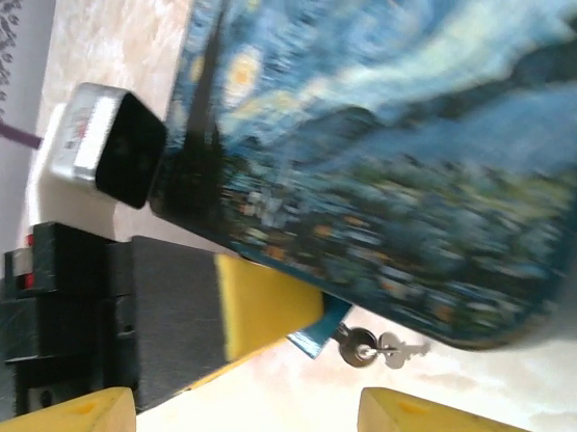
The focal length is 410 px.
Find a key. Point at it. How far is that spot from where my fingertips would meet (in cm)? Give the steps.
Where the fingertips would meet: pixel (247, 408), depth ≈ 9.3 cm
Key: pixel (404, 352), depth ≈ 17.7 cm
Forward = object depth - fingertip depth = 17.7 - 9.3 = 8.4 cm
Right of the fingertips ≈ 6.9 cm
Down from the fingertips ≈ 0.8 cm
Straight-line distance = sqrt(forward^2 + right^2 + down^2) = sqrt(8.4^2 + 6.9^2 + 0.8^2) = 10.9 cm
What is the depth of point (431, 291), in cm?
8.4
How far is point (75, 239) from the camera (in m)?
0.140
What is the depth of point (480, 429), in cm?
7.0
